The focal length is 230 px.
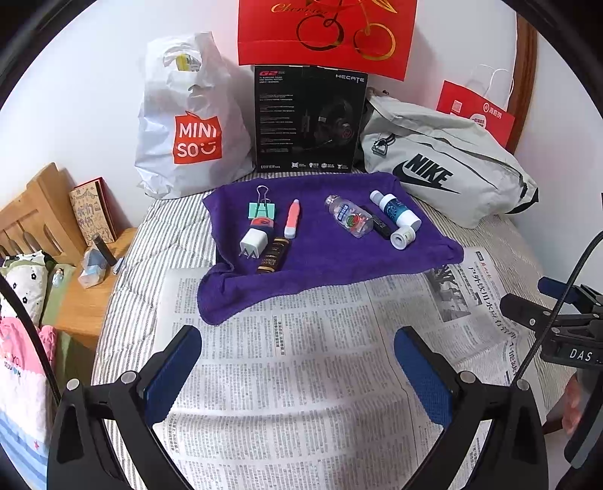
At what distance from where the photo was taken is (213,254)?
32.4 centimetres

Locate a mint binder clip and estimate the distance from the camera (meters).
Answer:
[262, 206], 0.359 meters

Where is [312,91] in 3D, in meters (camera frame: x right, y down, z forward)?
(0.027, -0.313, 0.340)

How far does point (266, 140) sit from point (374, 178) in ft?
0.75

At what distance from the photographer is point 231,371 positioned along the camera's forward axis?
0.717ft

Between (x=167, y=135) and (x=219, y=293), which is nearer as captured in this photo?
(x=219, y=293)

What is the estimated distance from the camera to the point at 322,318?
0.874 feet

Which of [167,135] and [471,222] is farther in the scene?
[471,222]

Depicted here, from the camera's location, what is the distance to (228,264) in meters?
0.28

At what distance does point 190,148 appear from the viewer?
32.1cm

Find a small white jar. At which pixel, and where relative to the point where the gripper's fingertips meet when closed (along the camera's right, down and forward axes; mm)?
[403,235], offset (156, -74, 187)

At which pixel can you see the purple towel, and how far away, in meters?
[323, 241], 0.339 meters

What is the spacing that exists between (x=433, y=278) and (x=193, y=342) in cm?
33.1

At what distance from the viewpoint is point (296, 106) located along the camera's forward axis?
1.192 ft

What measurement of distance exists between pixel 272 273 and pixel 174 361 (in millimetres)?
187

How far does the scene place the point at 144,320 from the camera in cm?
24.7

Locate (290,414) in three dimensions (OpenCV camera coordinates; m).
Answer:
(-0.008, 0.147, 0.189)

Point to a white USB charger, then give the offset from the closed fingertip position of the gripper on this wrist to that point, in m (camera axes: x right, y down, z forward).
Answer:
(253, 244), offset (-0.058, -0.058, 0.167)

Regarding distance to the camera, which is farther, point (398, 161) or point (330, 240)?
point (398, 161)

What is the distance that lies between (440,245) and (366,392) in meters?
0.23

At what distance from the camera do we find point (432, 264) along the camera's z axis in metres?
0.32
